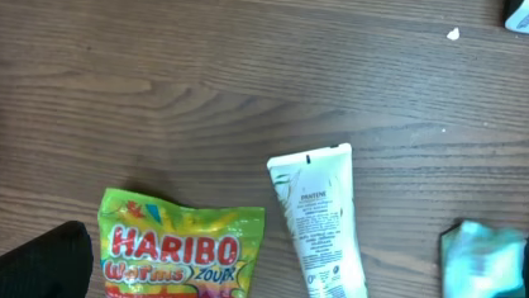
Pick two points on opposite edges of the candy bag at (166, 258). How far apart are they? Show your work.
Real size ≈ 12.9 cm
Edge pixels: (101, 258), (256, 258)
Size in the image = 256 - 101 = 155 px
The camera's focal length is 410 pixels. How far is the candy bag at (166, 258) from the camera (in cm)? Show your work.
Depth = focal length * real size / size in the image = 410 * 12.9 / 155 = 34.1 cm
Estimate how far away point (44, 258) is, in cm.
7.4
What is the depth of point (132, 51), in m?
0.401
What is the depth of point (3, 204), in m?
0.396
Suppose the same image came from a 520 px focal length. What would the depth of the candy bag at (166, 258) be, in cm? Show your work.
Depth = focal length * real size / size in the image = 520 * 12.9 / 155 = 43.3 cm
